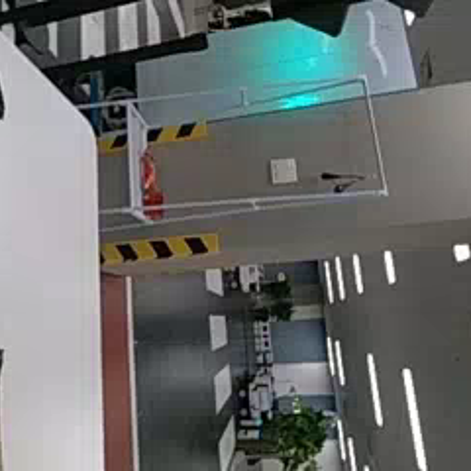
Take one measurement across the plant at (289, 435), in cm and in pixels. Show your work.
Physical size ~ 113.1 cm
Edge pixels: (267, 428), (323, 446)
Size in the image = sqrt((323 - 267)**2 + (446 - 428)**2) = 59 px
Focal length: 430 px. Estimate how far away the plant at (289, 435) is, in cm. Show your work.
Depth = focal length * physical size / size in the image = 430 * 113.1 / 59 = 824.3 cm
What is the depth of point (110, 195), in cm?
236.5
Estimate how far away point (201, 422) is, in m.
5.28
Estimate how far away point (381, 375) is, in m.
7.20
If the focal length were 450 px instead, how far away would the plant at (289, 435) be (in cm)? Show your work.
Depth = focal length * physical size / size in the image = 450 * 113.1 / 59 = 862.6 cm
